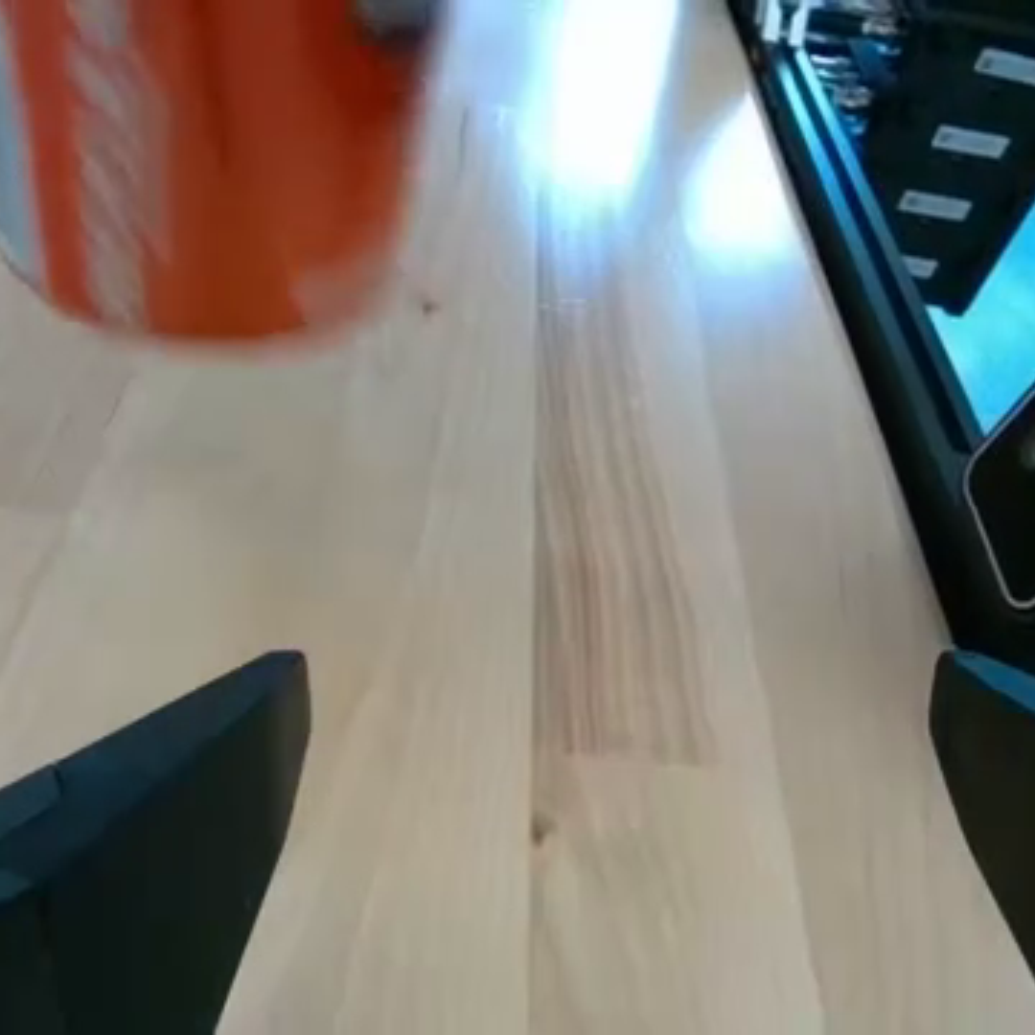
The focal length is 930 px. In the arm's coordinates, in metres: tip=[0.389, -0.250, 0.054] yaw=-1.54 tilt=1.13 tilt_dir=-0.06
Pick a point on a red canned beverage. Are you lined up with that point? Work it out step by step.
Red canned beverage: at (194, 127)
Where the gripper would land if lowered straight down: (515, 890)
Offset right in the picture: about -0.062 m
Offset up in the picture: about 0.063 m
Picture right, in the arm's axes = (cos(yaw), sin(yaw)) = (cos(-1.54), sin(-1.54)) = (0.031, -1.000)
Picture up, in the arm's axes = (-sin(yaw), cos(yaw)) = (1.000, 0.031)
Move = offset right * picture right + offset up * picture up = -0.062 * (0.031, -1.000) + 0.063 * (1.000, 0.031) = (0.061, 0.064) m
Goal = tip + move = (0.389, -0.250) + (0.061, 0.064) = (0.450, -0.186) m
Distance to move = sqrt(0.061^2 + 0.064^2) = 0.088 m
Lined up (within 0.02 m)? 0.088 >= 0.02, so no
